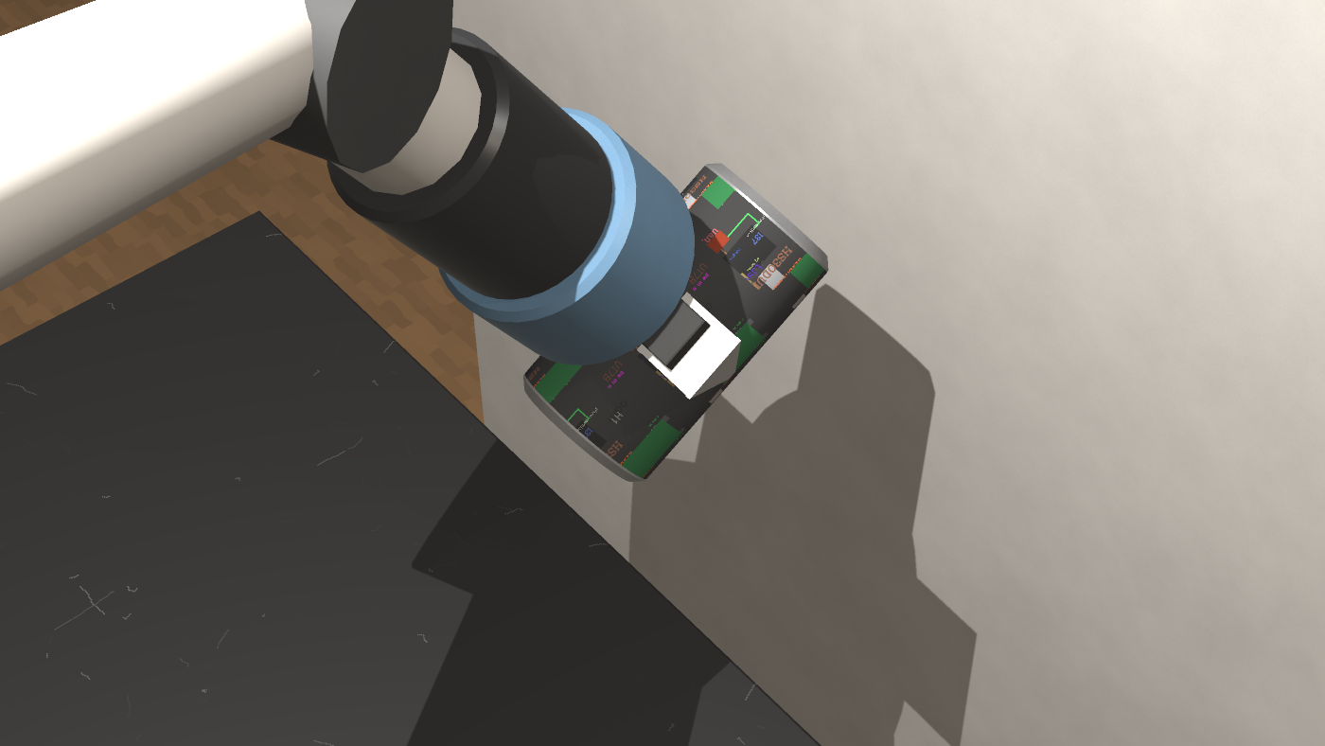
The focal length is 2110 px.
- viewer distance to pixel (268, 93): 56 cm
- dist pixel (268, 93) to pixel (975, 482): 51 cm
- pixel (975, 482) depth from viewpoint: 99 cm
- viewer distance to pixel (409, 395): 107 cm
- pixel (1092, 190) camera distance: 82 cm
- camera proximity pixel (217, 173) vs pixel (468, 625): Pixel (468, 625)
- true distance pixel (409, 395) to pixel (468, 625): 15 cm
